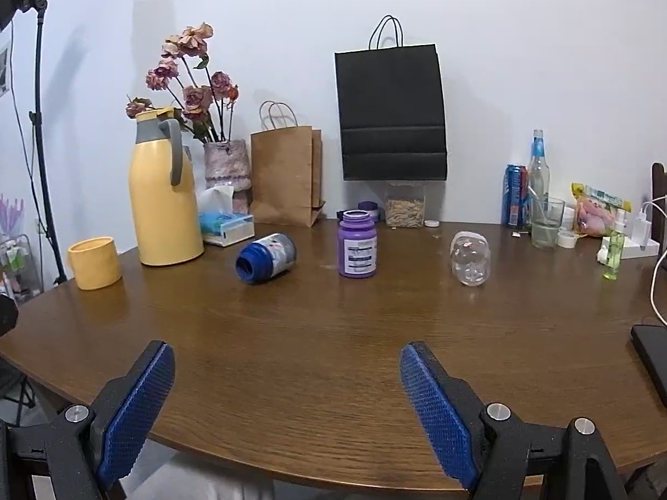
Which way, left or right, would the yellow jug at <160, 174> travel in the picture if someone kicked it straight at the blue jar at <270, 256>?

right

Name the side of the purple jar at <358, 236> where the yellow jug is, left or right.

left

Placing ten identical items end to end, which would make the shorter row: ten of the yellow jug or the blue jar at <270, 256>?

the blue jar

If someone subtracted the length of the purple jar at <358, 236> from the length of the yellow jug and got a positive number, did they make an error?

no

